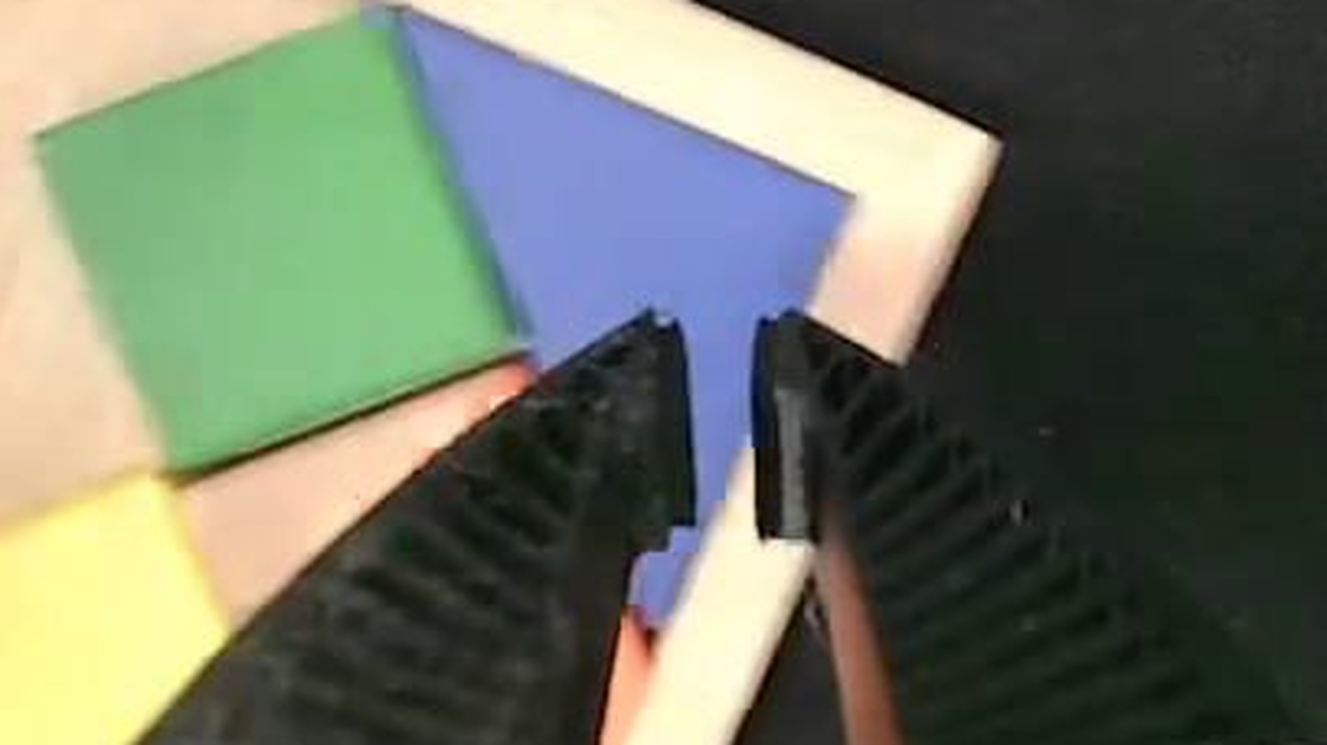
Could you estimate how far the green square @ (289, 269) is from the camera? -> It's 14.3 cm away.
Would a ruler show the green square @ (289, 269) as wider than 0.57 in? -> Yes
